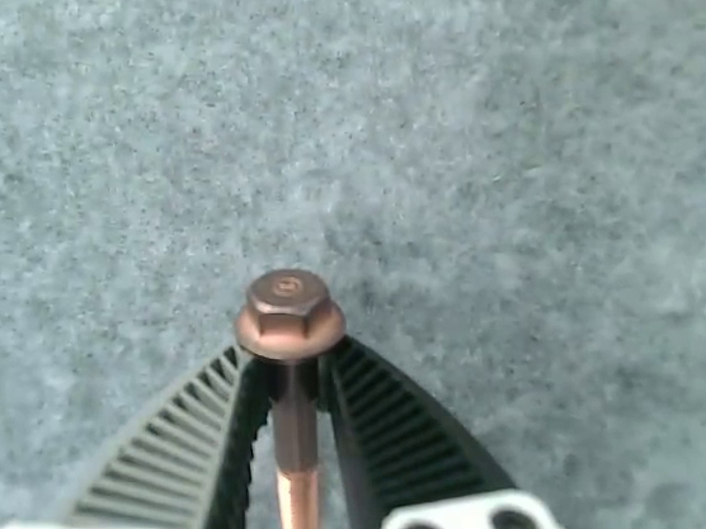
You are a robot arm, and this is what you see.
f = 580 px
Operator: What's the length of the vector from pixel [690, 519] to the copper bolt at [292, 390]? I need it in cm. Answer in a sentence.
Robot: My estimate is 12 cm.
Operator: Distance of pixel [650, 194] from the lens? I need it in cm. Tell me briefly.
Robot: 16 cm, roughly.
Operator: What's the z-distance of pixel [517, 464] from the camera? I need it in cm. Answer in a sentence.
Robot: Its depth is about 15 cm.
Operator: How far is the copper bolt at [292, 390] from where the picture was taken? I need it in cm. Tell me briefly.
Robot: Roughly 11 cm from the viewpoint.
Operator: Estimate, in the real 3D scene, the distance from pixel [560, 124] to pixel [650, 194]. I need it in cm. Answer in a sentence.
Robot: It comes to 3 cm.
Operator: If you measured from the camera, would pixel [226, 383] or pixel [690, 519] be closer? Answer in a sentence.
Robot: Pixel [226, 383] is closer.
